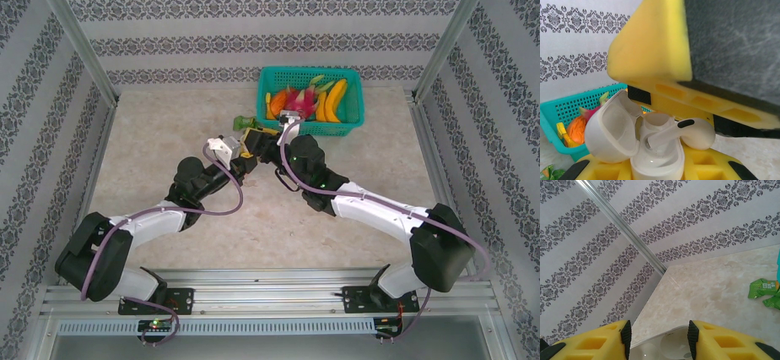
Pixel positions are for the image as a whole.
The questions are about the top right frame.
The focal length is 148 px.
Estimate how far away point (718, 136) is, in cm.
48.9
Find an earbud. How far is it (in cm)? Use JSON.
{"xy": [693, 133], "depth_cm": 6.7}
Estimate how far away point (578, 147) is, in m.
0.280
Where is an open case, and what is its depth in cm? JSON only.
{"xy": [660, 165], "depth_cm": 5.5}
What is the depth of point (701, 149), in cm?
6.9
